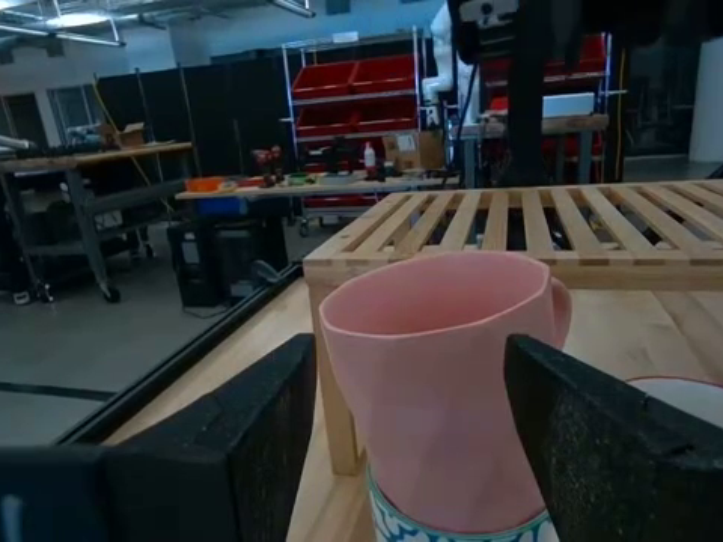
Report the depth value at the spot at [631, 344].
49.9 cm
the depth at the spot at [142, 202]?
434.2 cm
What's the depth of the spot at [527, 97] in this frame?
62.2 cm
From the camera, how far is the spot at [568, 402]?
7.8 cm
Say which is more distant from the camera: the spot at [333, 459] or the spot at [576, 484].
the spot at [333, 459]
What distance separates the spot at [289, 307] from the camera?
73.3 cm
